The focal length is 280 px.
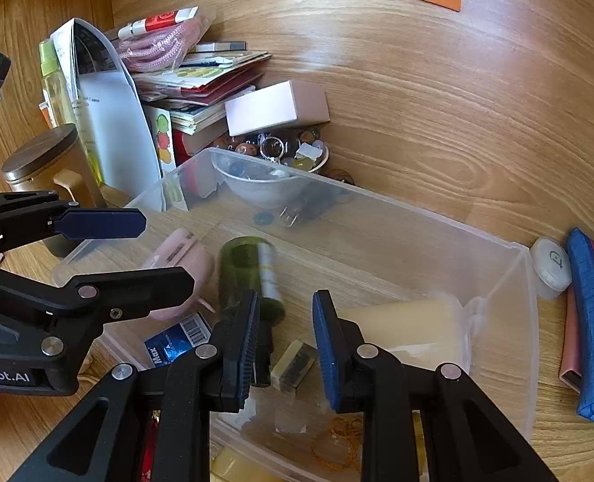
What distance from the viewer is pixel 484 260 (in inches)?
6.10

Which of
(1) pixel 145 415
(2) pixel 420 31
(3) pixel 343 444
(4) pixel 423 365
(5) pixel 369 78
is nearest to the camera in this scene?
(1) pixel 145 415

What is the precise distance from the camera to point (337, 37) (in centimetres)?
20.2

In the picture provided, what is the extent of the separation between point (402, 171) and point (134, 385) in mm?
277

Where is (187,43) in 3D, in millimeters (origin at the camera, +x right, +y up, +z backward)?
(-97, 179, -189)

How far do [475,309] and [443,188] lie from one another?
13.0 centimetres

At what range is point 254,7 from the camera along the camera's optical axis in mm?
205

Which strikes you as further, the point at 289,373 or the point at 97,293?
the point at 289,373

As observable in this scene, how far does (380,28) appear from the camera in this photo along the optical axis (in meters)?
0.180

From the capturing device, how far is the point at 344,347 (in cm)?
8.3

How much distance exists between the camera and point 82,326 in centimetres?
6.4

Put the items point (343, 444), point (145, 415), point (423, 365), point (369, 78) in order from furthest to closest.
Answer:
point (369, 78) > point (343, 444) > point (423, 365) > point (145, 415)

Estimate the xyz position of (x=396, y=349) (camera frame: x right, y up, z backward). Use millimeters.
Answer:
(45, -49, -113)

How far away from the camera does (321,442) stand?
12.9 centimetres

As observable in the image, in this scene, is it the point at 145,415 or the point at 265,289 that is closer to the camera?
the point at 145,415

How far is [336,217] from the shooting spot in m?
0.197

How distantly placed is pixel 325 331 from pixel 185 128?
20.4 centimetres

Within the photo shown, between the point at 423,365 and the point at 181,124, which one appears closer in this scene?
the point at 423,365

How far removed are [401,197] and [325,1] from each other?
0.214 meters

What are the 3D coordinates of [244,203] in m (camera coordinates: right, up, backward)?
(-0.047, 0.034, -0.244)

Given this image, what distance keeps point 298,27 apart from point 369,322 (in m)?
0.258

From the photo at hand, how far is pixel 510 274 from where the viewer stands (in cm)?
14.5

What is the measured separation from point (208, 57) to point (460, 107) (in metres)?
0.233
